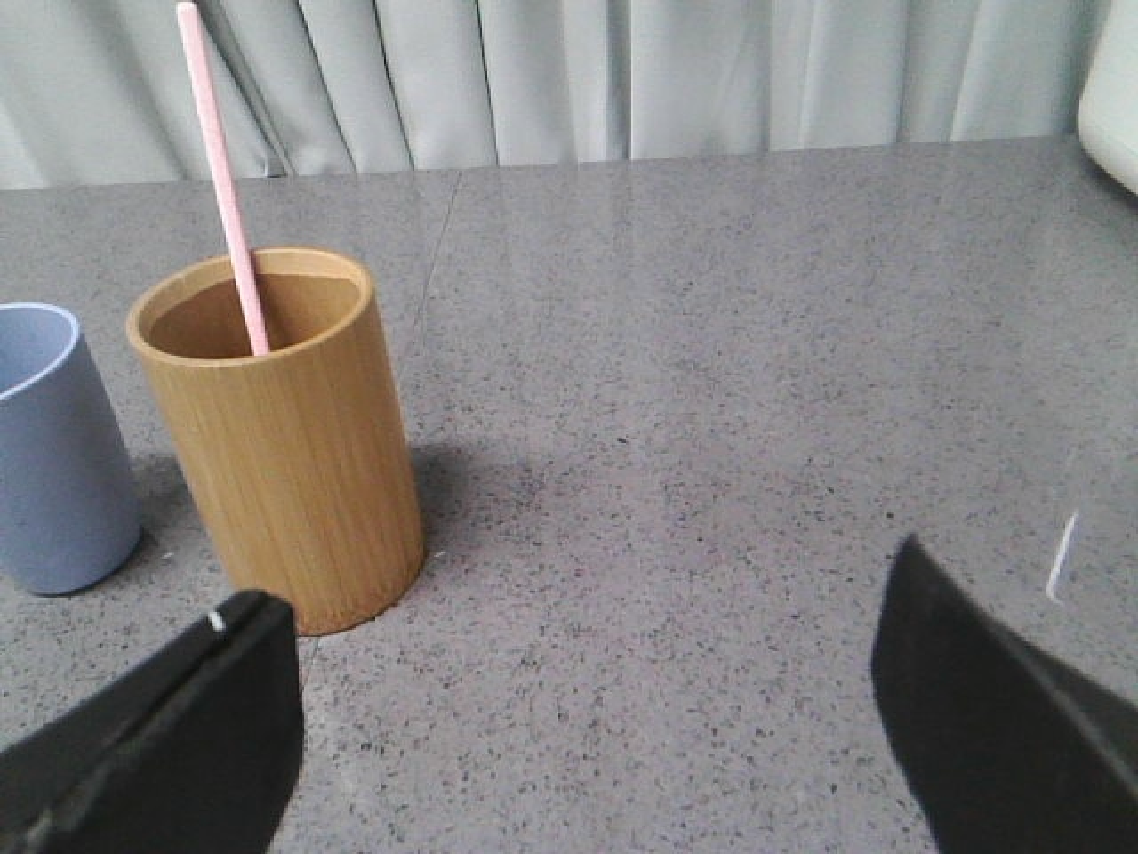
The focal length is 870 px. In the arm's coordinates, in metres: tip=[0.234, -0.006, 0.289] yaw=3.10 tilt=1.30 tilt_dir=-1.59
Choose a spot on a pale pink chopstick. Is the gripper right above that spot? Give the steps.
Pale pink chopstick: pixel (210, 125)
Spot straight below the gripper: below the picture
Gap right in the picture ≈ -0.131 m
Gap up in the picture ≈ 0.246 m
Picture right, in the arm's axes = (cos(yaw), sin(yaw)) = (cos(3.10), sin(3.10)) = (-0.999, 0.042)
Picture up, in the arm's axes = (-sin(yaw), cos(yaw)) = (-0.042, -0.999)
Move = gap right * picture right + gap up * picture up = -0.131 * (-0.999, 0.042) + 0.246 * (-0.042, -0.999) = (0.121, -0.251) m
New position = tip + move = (0.234, -0.006) + (0.121, -0.251) = (0.355, -0.257) m
Length of the move = sqrt(0.121^2 + (-0.251)^2) = 0.279 m
Lined up (within 0.02 m)? 0.279 >= 0.02, so no
